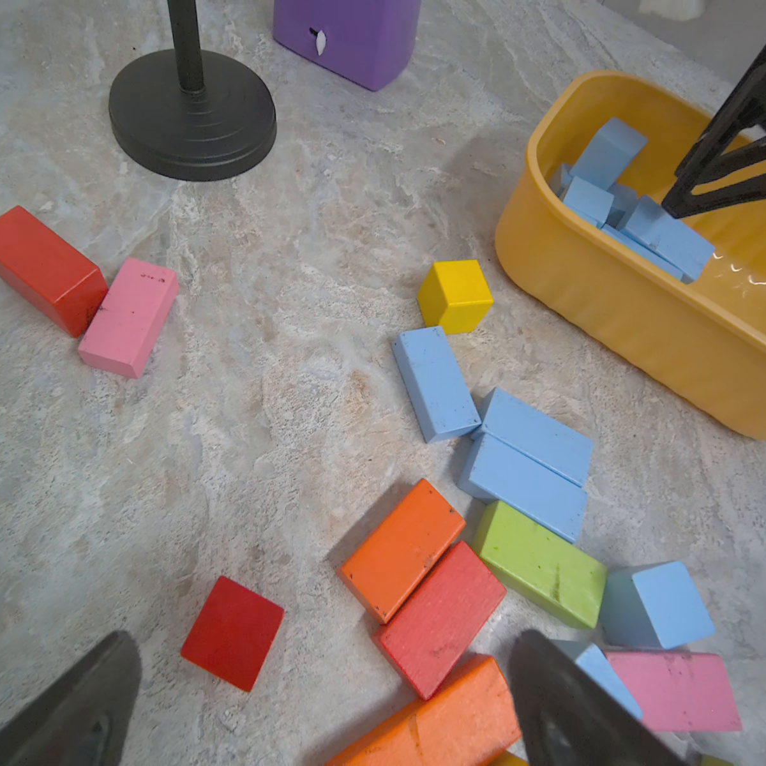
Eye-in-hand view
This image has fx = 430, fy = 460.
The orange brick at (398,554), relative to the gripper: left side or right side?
Right
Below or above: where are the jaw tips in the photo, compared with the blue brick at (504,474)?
Below
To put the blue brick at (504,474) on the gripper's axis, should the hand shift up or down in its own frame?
Down
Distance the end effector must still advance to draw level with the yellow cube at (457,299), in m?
Roughly 0.169 meters
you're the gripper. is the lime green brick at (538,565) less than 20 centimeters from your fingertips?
Yep
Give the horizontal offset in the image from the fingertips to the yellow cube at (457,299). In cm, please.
Right by 7.0 centimeters
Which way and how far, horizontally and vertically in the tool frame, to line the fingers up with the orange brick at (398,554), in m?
Right by 0.030 meters, down by 0.055 meters
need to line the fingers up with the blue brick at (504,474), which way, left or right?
Right
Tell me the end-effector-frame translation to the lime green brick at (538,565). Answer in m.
Right by 0.096 meters, down by 0.065 meters, forward by 0.081 meters
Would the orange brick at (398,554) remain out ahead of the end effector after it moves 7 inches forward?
Nope
